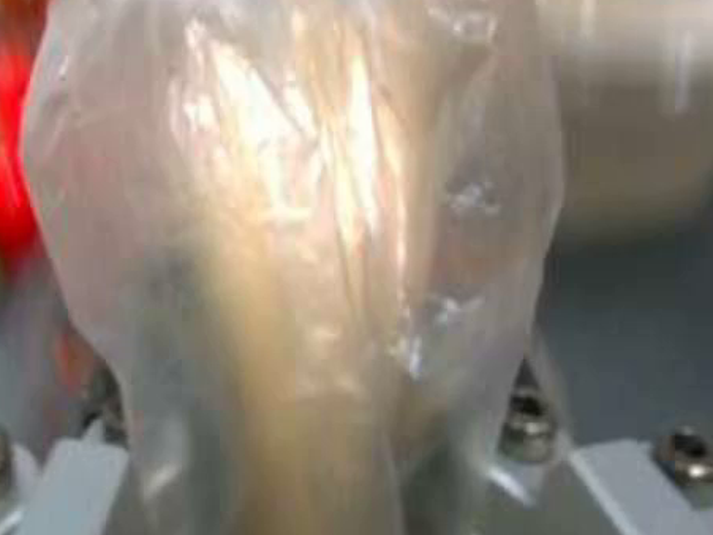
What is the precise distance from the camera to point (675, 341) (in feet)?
0.678

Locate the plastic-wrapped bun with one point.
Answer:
(298, 284)

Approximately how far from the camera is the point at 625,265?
0.748ft

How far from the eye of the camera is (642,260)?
0.228 metres

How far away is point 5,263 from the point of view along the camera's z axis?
220 mm

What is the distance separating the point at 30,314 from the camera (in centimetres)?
20.7
